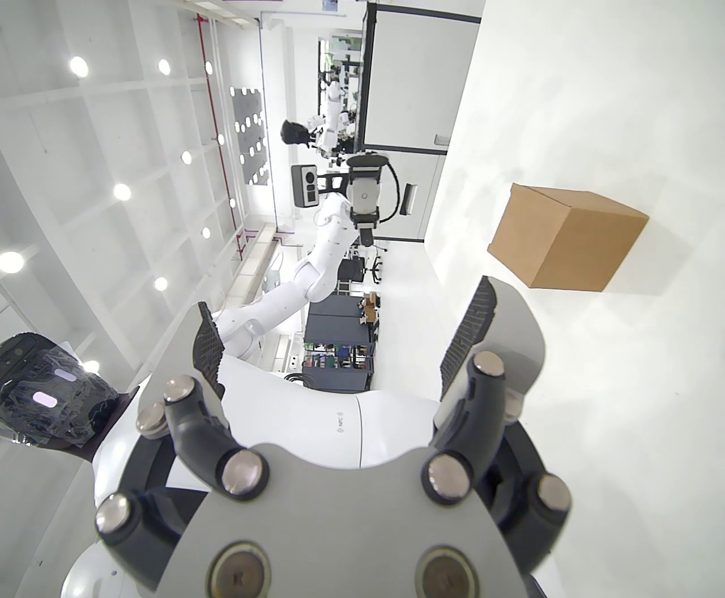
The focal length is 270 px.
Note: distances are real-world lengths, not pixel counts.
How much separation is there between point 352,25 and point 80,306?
23.248 feet

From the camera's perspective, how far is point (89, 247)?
3809 mm

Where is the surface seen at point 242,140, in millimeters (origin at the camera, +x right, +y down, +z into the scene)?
(-2314, -3428, 6128)

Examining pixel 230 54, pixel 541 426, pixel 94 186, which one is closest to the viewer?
pixel 541 426

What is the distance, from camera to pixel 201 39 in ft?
16.45

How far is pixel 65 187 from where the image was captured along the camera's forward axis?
11.335 feet

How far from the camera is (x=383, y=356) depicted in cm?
428.7

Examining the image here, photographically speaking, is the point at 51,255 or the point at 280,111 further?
the point at 280,111

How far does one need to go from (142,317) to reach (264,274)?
2463 millimetres

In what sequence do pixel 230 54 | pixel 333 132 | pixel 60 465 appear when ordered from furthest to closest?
1. pixel 230 54
2. pixel 60 465
3. pixel 333 132

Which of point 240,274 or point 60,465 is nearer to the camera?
point 60,465

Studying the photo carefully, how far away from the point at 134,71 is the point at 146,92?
12.34 inches

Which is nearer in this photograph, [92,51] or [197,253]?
[92,51]

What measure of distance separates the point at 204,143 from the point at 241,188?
1.19 metres

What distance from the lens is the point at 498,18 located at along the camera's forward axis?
0.45 metres

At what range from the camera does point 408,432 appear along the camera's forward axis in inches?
19.38

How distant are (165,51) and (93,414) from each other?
6.30 meters

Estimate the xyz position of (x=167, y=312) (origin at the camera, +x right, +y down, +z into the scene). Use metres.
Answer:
(-3.277, 0.395, 5.081)

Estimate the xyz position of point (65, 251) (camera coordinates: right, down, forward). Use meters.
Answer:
(-3.635, -0.536, 3.470)

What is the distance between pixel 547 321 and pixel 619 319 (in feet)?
0.31

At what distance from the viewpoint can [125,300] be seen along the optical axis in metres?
4.18

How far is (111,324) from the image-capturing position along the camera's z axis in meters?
4.11

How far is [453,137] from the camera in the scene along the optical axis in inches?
25.14
